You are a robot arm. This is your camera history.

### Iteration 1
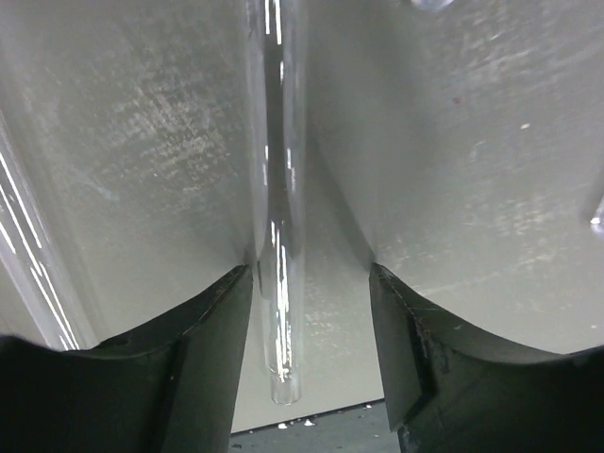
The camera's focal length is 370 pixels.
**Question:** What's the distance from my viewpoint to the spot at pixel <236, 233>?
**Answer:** 14.3 cm from the camera.


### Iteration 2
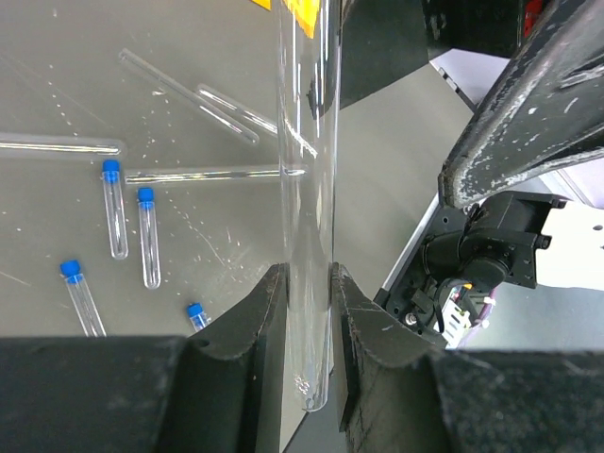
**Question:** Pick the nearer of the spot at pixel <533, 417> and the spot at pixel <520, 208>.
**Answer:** The nearer one is the spot at pixel <533, 417>.

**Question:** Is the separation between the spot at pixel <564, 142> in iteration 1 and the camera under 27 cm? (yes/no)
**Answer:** Yes.

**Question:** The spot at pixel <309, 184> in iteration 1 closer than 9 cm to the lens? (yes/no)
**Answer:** No.

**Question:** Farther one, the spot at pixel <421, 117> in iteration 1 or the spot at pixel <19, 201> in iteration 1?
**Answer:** The spot at pixel <19, 201> in iteration 1 is farther.

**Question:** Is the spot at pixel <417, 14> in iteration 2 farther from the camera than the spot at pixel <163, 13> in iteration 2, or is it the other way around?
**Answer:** The spot at pixel <163, 13> in iteration 2 sits farther back.

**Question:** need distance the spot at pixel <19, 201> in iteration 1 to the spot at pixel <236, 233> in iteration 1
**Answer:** Looks like 8.2 cm.

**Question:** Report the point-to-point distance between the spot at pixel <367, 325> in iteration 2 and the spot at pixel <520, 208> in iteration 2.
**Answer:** Roughly 31.9 cm in a straight line.

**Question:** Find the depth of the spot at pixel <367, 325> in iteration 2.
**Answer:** Its depth is about 8.4 cm.

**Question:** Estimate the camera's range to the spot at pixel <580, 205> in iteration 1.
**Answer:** Close to 13.3 cm.

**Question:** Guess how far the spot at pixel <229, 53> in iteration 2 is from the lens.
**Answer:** The spot at pixel <229, 53> in iteration 2 sits about 39.2 cm away.

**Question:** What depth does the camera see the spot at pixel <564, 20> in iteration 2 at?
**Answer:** 7.6 cm.

